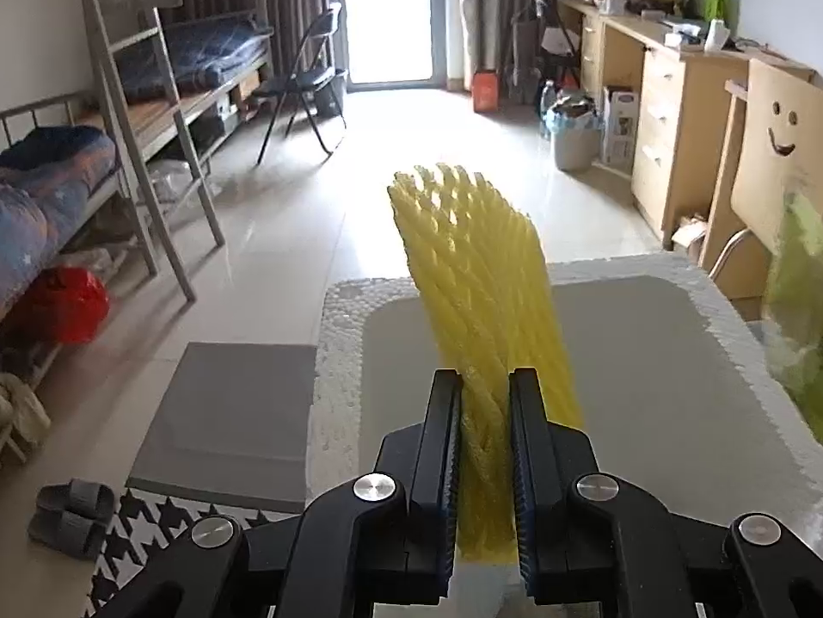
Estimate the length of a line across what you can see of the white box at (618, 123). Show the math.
Actual size ≈ 36.9 cm
Edges: (616, 168), (621, 88)
Apparent size = √((621 − 616)² + (168 − 88)²) = 80 px
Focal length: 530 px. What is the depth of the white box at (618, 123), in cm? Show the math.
Distance = focal length × actual size / apparent size = 530 × 36.9 / 80 = 244.5 cm
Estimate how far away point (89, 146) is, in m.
1.26
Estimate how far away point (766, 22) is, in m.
1.75
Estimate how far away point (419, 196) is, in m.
0.14
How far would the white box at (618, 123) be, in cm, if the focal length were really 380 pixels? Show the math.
Distance = focal length × actual size / apparent size = 380 × 36.9 / 80 = 175.3 cm
